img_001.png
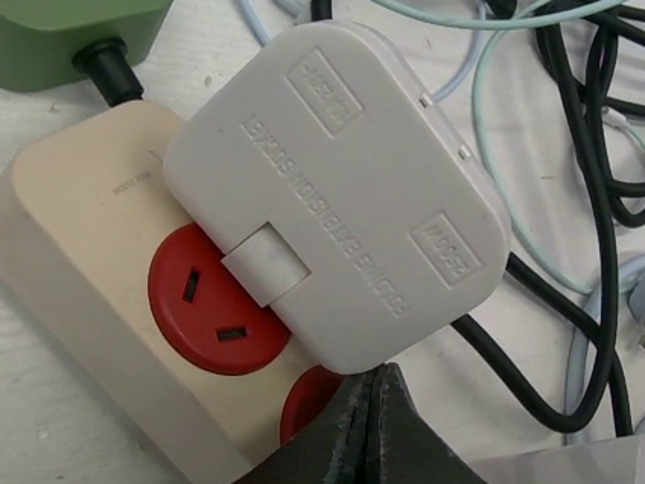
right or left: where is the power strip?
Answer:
left
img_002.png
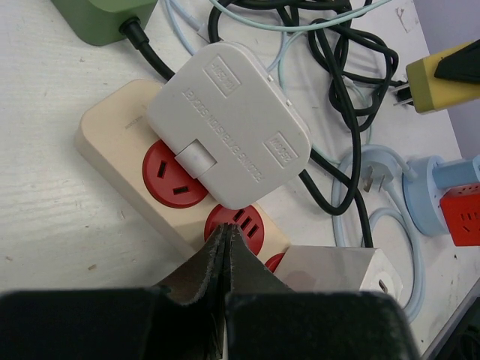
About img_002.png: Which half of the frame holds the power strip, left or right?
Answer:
left
